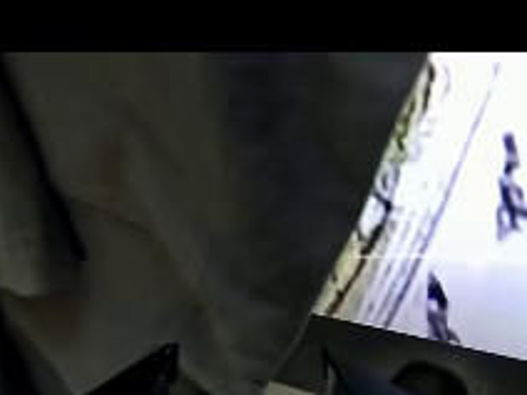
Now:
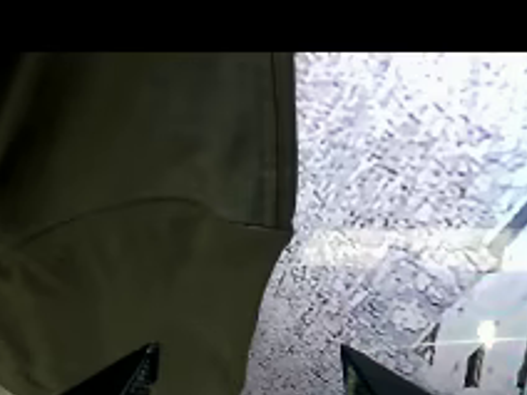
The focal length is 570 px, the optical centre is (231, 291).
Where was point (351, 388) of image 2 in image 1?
on the gripper
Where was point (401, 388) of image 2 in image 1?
on the gripper
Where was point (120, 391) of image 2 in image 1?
on the gripper
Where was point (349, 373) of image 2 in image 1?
on the gripper
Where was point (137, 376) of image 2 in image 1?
on the gripper
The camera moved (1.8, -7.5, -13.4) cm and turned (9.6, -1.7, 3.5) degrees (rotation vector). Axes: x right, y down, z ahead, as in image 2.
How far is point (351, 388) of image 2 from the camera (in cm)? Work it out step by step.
Same point in image 1: it moves with the camera, so can't triangulate
Depth by eye ≈ 15.3 cm
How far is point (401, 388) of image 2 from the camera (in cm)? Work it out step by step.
Same point in image 1: it moves with the camera, so can't triangulate
Depth by eye ≈ 13.4 cm
